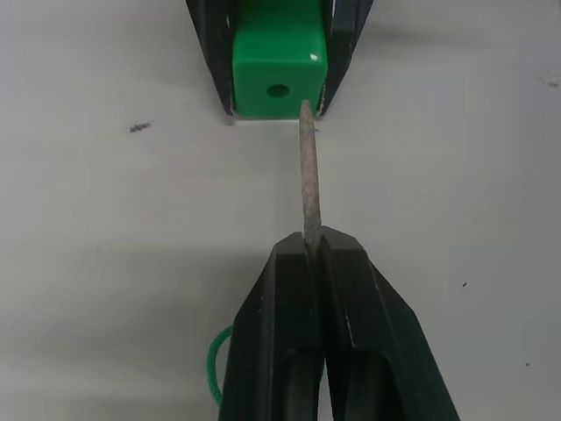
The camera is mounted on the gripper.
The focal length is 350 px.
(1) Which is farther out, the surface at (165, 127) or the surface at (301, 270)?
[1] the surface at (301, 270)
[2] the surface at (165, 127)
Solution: 2
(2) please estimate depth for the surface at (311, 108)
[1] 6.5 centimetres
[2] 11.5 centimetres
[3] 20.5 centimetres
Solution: 2
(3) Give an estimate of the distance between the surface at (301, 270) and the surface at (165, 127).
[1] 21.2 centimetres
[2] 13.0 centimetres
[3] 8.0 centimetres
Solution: 3
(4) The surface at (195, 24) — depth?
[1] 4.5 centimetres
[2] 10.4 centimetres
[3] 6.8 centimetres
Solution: 2
